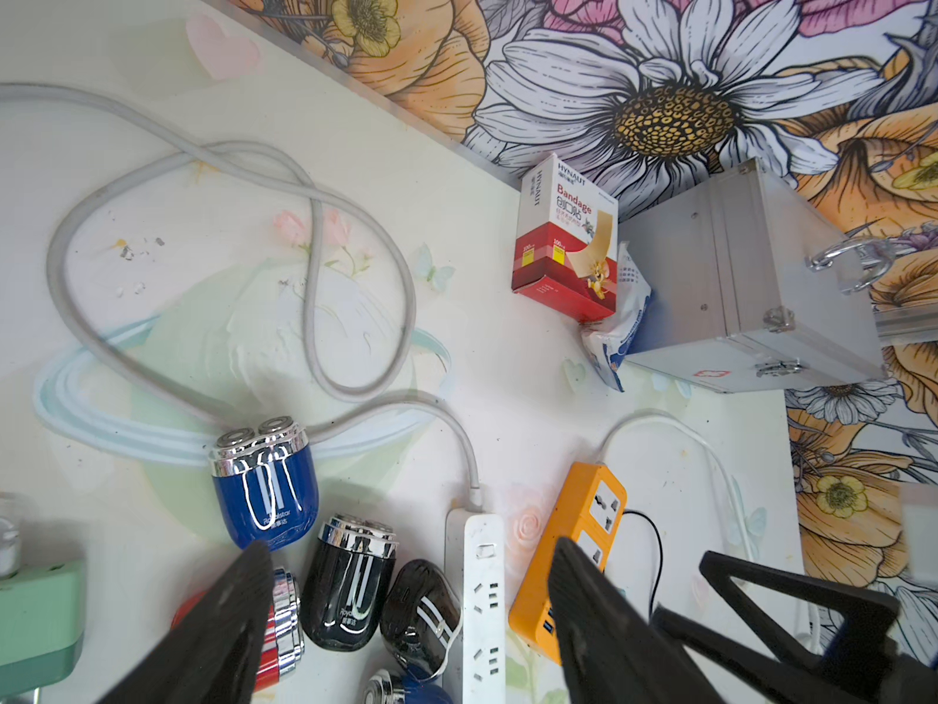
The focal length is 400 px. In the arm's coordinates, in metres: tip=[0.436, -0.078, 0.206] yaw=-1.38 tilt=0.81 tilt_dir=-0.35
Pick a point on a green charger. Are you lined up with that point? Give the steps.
Green charger: at (23, 622)
Spot straight below the gripper: (287, 482)
Gap right in the image ≈ -0.113 m
Gap up in the image ≈ -0.052 m
Image right, in the arm's axes = (cos(yaw), sin(yaw)) = (cos(-1.38), sin(-1.38)) = (0.190, -0.982)
Image up, in the arm's axes = (-sin(yaw), cos(yaw)) = (0.982, 0.190)
Move = gap right × image right + gap up × image up = -0.113 × (0.190, -0.982) + (-0.052) × (0.982, 0.190) = (-0.073, 0.101) m
New position = tip + move = (0.436, -0.078) + (-0.073, 0.101) = (0.363, 0.023) m
Length of the move = √((-0.073)² + 0.101²) = 0.125 m
Lined up (within 0.02 m)? 0.125 ≥ 0.02, so no
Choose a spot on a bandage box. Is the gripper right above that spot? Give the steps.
Bandage box: at (566, 245)
Spot straight below the gripper: (287, 482)
Gap right in the image ≈ 0.256 m
Gap up in the image ≈ 0.195 m
Image right, in the arm's axes = (cos(yaw), sin(yaw)) = (cos(-1.38), sin(-1.38)) = (0.190, -0.982)
Image up, in the arm's axes = (-sin(yaw), cos(yaw)) = (0.982, 0.190)
Move = gap right × image right + gap up × image up = 0.256 × (0.190, -0.982) + 0.195 × (0.982, 0.190) = (0.240, -0.214) m
New position = tip + move = (0.436, -0.078) + (0.240, -0.214) = (0.676, -0.292) m
Length of the move = √(0.240² + (-0.214)²) = 0.322 m
Lined up (within 0.02 m)? 0.322 ≥ 0.02, so no
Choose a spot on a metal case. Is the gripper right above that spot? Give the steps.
Metal case: at (757, 318)
Spot straight below the gripper: (287, 482)
Gap right in the image ≈ 0.371 m
Gap up in the image ≈ 0.116 m
Image right, in the arm's axes = (cos(yaw), sin(yaw)) = (cos(-1.38), sin(-1.38)) = (0.190, -0.982)
Image up, in the arm's axes = (-sin(yaw), cos(yaw)) = (0.982, 0.190)
Move = gap right × image right + gap up × image up = 0.371 × (0.190, -0.982) + 0.116 × (0.982, 0.190) = (0.184, -0.342) m
New position = tip + move = (0.436, -0.078) + (0.184, -0.342) = (0.620, -0.420) m
Length of the move = √(0.184² + (-0.342)²) = 0.388 m
Lined up (within 0.02 m)? 0.388 ≥ 0.02, so no
